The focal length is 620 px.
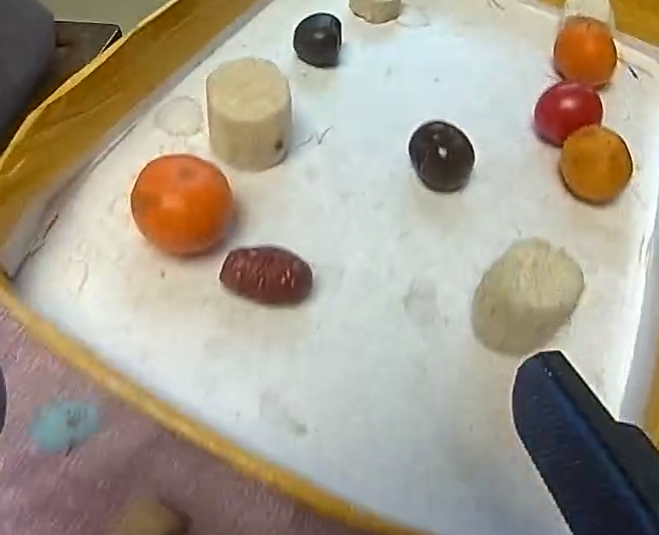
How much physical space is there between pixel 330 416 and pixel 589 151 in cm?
14.6

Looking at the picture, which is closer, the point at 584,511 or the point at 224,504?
the point at 584,511

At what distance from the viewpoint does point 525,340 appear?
19.3 centimetres

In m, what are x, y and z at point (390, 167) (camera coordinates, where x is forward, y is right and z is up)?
(0.248, 0.025, 0.040)

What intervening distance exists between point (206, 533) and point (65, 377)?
68 millimetres

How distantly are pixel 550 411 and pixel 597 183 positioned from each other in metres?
0.160

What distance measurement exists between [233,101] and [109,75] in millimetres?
50

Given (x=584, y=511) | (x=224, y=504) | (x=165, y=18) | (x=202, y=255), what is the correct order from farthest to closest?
(x=165, y=18)
(x=202, y=255)
(x=224, y=504)
(x=584, y=511)

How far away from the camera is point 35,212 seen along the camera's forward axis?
204 millimetres

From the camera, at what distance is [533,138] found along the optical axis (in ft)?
0.875

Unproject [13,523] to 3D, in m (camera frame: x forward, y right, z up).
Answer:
(0.155, -0.090, -0.080)

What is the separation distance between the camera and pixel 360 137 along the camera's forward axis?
25.7 centimetres

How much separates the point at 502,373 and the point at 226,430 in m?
0.091

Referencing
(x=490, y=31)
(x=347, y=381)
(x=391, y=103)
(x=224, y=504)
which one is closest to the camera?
(x=224, y=504)

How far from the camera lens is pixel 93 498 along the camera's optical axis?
0.165 metres

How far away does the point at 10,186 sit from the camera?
0.591ft

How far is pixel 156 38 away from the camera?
0.773ft

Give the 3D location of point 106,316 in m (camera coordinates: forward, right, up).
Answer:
(0.197, -0.074, -0.018)

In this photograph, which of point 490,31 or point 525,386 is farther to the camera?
point 490,31

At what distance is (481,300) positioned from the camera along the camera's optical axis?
20.0 cm

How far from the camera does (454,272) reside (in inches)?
8.72

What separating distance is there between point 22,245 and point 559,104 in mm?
225

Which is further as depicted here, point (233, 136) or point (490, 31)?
point (490, 31)
